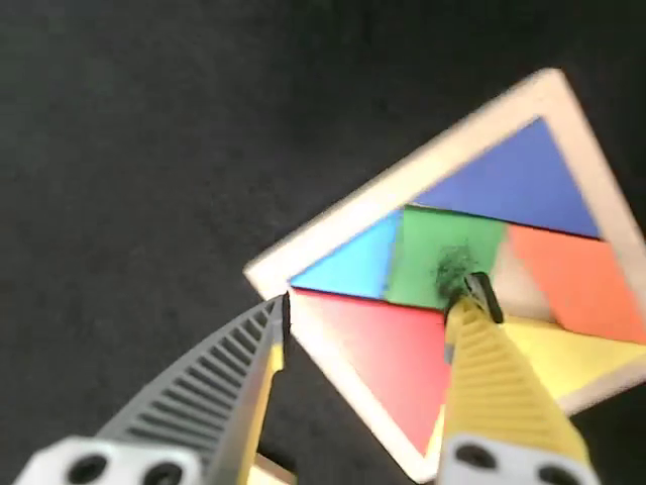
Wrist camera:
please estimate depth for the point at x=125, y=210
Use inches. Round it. Roughly 6 in.
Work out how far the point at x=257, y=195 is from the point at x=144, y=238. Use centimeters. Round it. Around 5 cm, point to point.
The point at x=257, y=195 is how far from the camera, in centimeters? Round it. Close to 16 cm.
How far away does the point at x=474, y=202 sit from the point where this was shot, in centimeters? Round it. That's 15 cm.
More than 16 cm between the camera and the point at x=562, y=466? no
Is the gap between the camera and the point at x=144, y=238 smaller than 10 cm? no
